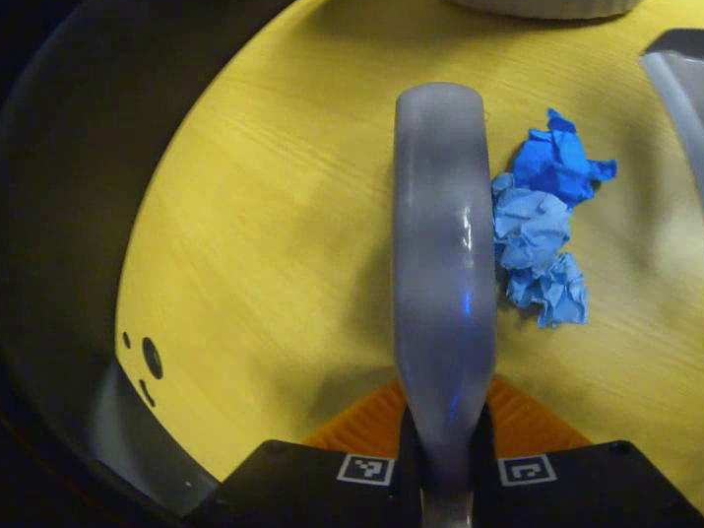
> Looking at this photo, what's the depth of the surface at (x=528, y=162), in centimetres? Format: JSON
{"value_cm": 11.0}
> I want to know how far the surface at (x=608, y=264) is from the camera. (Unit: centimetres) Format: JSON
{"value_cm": 10.8}
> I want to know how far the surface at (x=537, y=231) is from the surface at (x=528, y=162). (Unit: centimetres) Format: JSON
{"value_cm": 3.8}
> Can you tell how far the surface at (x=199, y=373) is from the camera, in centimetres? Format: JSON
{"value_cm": 24.1}
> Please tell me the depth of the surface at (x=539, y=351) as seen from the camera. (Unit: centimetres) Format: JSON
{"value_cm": 12.3}
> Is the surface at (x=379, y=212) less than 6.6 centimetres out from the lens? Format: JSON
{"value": false}
